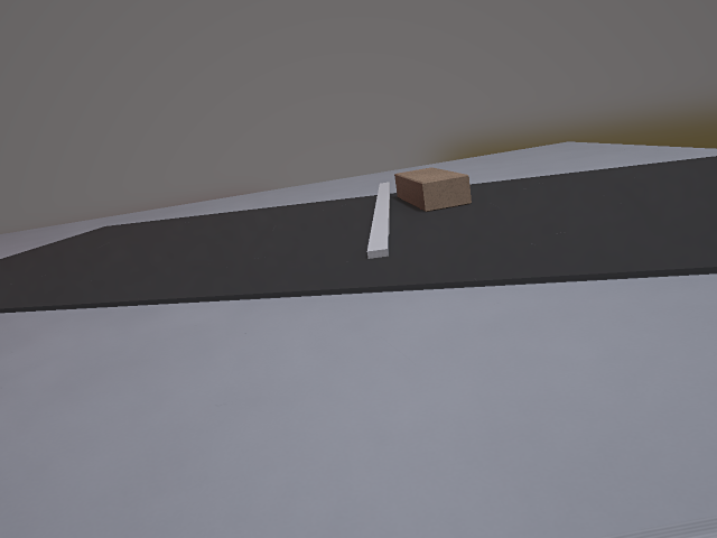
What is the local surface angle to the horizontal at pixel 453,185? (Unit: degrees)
90°
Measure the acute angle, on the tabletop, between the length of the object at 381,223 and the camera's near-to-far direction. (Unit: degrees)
6°
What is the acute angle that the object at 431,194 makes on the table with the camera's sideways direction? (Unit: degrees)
81°
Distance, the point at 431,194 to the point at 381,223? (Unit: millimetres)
51 mm
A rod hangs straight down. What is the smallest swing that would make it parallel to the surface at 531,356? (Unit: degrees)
90°
